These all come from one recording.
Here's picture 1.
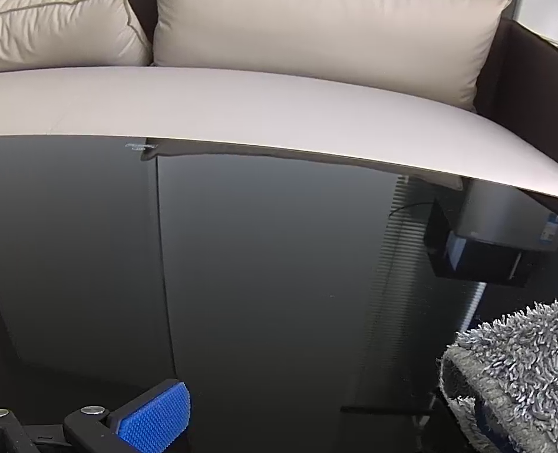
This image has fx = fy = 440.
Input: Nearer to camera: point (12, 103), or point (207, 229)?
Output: point (207, 229)
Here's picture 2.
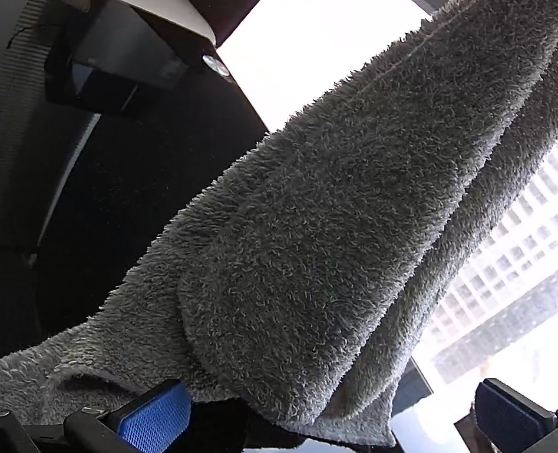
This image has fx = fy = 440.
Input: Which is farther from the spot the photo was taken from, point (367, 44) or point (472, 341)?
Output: point (367, 44)
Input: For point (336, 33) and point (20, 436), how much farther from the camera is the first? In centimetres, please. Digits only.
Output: 129.2
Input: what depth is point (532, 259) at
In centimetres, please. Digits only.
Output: 102.3
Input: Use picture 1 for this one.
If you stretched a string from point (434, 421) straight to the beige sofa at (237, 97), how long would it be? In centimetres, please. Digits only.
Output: 72.7
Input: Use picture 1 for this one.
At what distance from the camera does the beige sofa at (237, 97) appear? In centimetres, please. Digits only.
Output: 81.4
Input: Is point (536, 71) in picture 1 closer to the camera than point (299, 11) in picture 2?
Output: yes
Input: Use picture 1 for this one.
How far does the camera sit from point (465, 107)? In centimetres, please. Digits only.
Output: 116.1
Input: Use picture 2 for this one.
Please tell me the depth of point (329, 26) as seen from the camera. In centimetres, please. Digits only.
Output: 138.8
